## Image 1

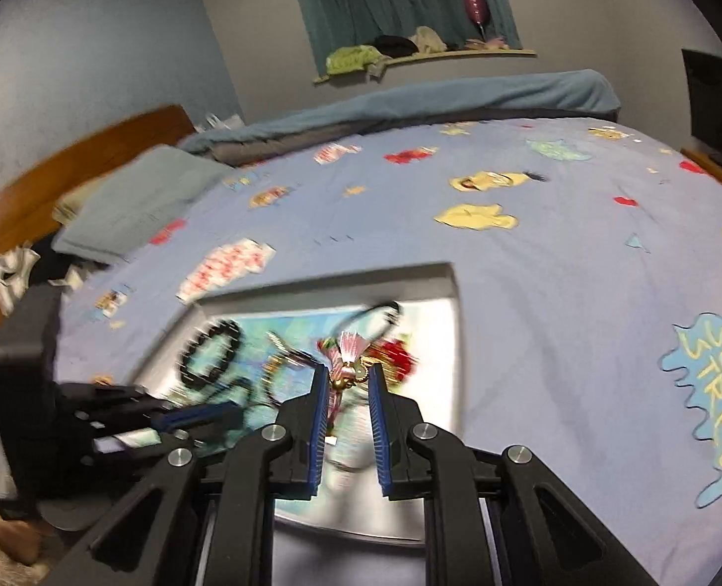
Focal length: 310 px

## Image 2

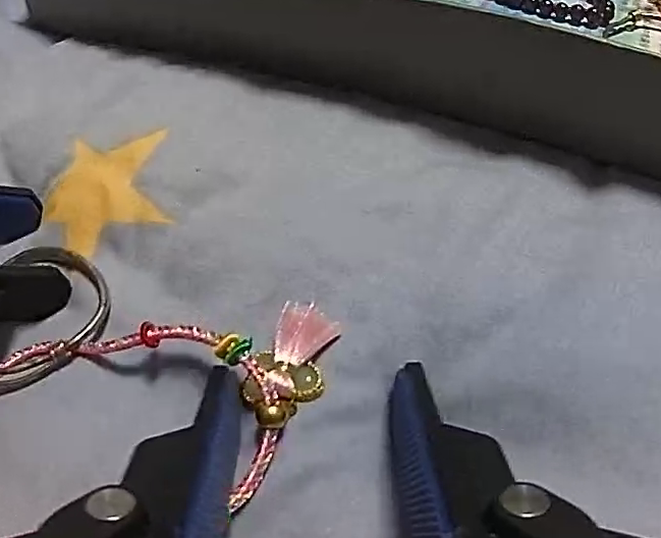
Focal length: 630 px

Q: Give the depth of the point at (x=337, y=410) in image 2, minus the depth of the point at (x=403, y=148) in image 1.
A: -23.8 in
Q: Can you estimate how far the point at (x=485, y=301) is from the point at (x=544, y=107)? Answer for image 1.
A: 37.9 in
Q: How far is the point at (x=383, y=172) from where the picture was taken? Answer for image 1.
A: 23.2 in
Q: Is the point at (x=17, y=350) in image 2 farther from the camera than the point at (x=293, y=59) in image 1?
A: nope
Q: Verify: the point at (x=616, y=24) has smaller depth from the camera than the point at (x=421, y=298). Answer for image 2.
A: nope
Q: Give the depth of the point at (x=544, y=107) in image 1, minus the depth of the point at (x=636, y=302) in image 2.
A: 24.4 in
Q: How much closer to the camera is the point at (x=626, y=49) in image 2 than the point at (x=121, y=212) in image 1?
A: 23.8 in
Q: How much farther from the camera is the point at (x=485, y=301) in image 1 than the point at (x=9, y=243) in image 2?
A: 3.0 in
